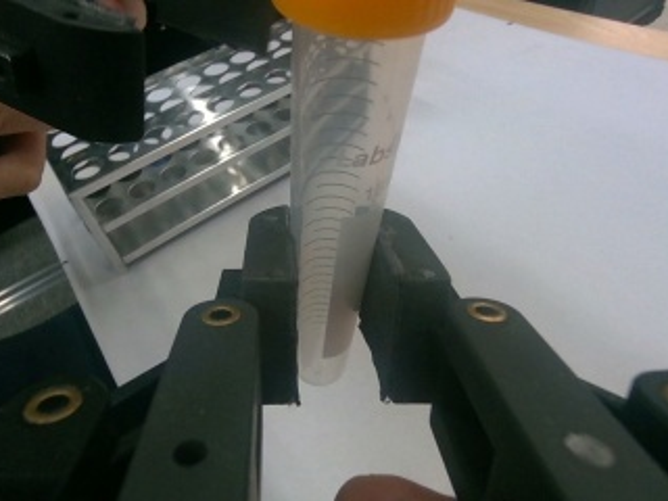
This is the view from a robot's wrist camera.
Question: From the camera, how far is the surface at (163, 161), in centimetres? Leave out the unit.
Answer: 28.8

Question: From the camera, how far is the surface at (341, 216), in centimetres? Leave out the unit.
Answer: 7.7

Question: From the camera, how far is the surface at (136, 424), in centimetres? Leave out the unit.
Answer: 6.5

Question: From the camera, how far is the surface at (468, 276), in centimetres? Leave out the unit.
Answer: 27.2

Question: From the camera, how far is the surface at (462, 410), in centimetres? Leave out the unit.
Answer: 7.4

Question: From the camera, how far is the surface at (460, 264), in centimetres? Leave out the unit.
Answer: 27.9

